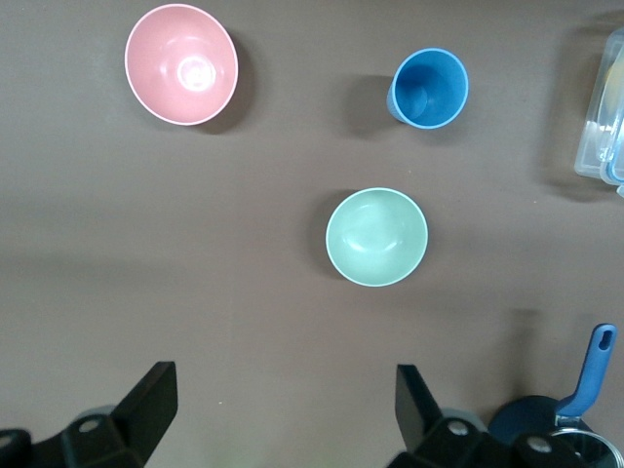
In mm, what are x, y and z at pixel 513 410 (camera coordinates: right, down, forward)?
(319, 281, 599)

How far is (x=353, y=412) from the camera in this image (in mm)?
624

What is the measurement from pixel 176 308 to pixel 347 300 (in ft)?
0.861

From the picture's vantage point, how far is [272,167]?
530 mm

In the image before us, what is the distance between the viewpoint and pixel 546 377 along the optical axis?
23.92 inches

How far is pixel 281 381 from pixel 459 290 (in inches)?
12.49

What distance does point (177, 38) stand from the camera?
0.468 meters

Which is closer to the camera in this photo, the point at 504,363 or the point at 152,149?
the point at 152,149

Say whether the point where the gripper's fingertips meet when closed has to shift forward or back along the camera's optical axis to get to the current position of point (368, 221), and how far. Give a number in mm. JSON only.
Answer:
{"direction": "forward", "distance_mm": 379}

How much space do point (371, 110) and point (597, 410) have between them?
24.16 inches

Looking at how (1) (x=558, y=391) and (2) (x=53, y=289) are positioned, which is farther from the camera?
(1) (x=558, y=391)

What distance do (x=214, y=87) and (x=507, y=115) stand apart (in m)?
0.396

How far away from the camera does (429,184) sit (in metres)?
0.537

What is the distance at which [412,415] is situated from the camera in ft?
0.398

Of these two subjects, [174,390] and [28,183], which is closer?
[174,390]

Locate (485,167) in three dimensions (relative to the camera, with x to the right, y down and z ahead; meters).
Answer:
(0.241, -0.097, 0.530)

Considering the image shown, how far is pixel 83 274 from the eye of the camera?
56.6cm

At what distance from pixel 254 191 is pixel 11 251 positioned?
1.238 feet

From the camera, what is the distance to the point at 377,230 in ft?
1.789

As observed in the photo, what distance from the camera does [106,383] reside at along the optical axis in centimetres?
61.0

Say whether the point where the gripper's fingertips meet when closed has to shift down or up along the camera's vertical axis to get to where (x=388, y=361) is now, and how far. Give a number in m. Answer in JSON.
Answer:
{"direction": "down", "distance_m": 0.141}

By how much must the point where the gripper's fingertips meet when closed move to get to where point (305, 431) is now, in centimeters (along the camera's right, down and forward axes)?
(-0.4, 27.1, 46.9)

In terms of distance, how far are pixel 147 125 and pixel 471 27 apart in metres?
0.451

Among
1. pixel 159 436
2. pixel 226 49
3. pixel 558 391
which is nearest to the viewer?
pixel 159 436

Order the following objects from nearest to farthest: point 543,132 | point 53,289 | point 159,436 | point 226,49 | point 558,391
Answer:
1. point 159,436
2. point 226,49
3. point 543,132
4. point 53,289
5. point 558,391

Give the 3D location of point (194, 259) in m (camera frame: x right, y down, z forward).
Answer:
(-0.178, 0.036, 0.561)

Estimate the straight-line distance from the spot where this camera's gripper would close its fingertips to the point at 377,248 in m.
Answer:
0.400
